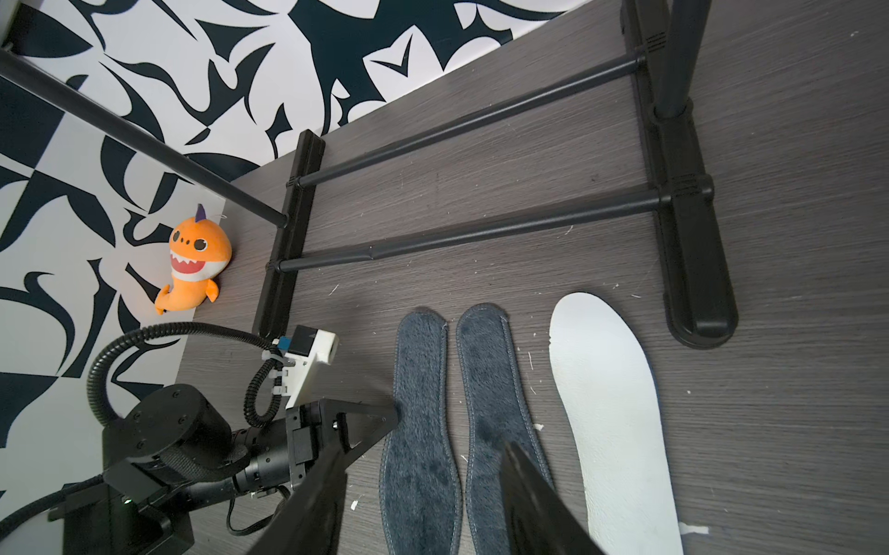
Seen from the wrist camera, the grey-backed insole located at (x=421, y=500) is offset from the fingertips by 0.8 cm left.
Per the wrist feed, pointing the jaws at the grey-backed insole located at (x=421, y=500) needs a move down.
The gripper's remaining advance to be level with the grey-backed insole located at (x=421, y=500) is 12.8 cm.
